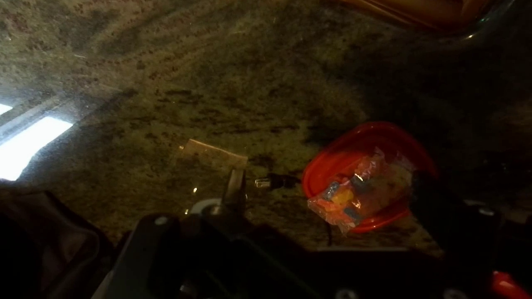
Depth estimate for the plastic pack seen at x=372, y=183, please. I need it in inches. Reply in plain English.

The distance from the camera to the plastic pack seen at x=372, y=183 is 15.3in.

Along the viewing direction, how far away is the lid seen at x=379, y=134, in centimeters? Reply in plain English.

Seen from the camera, the lid seen at x=379, y=134 lies at a depth of 36.6cm.

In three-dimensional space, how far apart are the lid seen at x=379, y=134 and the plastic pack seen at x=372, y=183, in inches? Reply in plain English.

The Euclidean distance from the lid seen at x=379, y=134 to the plastic pack seen at x=372, y=183 measures 2.6in.

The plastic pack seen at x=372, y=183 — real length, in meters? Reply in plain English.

Judging from the image, the plastic pack seen at x=372, y=183 is about 0.136m long.

